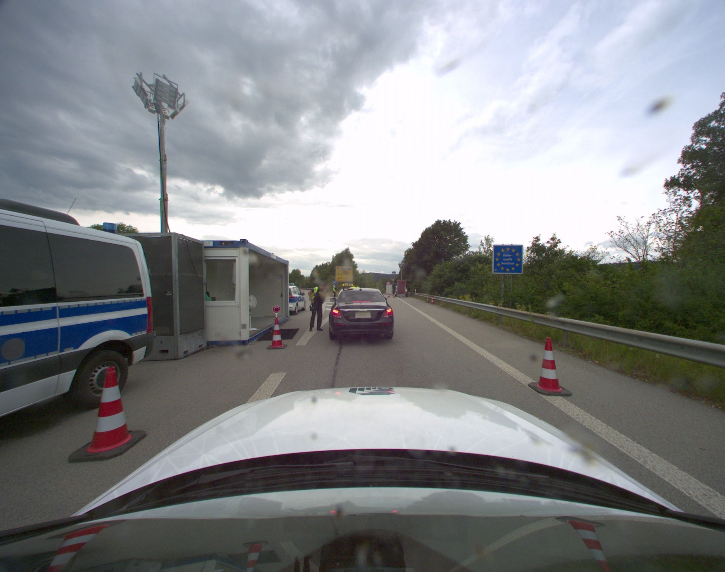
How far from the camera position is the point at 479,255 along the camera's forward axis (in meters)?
25.2

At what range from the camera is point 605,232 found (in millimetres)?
11037

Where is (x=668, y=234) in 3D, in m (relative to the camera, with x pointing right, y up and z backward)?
(10.35, 1.71, -9.32)

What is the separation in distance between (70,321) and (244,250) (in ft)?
14.2

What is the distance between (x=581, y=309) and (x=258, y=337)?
1086cm

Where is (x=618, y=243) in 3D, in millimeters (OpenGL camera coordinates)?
(9900, 1586, -10710)

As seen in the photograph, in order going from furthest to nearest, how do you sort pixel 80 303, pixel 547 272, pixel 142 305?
pixel 547 272
pixel 142 305
pixel 80 303

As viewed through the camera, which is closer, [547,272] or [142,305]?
[142,305]

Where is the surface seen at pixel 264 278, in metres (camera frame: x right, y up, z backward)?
(-4.95, 0.28, -13.07)

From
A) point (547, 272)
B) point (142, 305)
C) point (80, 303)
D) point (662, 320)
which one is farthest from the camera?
point (547, 272)

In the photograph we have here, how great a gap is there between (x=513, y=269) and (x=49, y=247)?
15.7 metres

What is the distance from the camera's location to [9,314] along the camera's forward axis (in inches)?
103

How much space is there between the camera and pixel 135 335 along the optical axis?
158 inches

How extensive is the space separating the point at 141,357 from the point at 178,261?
8.08 feet

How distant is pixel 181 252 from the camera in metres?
6.03

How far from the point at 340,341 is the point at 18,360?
511cm

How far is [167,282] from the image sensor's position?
588 centimetres

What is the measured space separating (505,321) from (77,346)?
1146cm

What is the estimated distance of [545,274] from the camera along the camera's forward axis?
1419cm

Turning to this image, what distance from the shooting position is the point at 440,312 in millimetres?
15984

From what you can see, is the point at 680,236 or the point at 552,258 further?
the point at 552,258

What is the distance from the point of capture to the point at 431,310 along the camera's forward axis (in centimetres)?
1732

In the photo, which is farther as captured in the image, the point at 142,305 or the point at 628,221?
the point at 628,221
